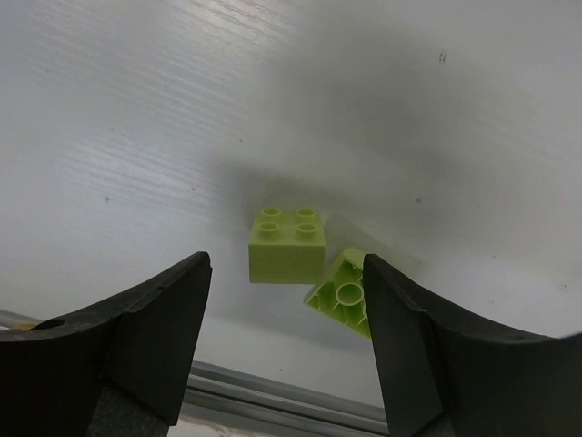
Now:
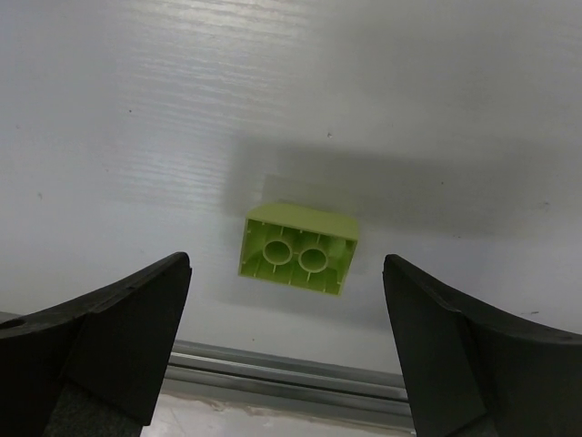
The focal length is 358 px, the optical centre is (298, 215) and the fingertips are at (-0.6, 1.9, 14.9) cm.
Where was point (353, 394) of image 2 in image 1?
[340, 425]
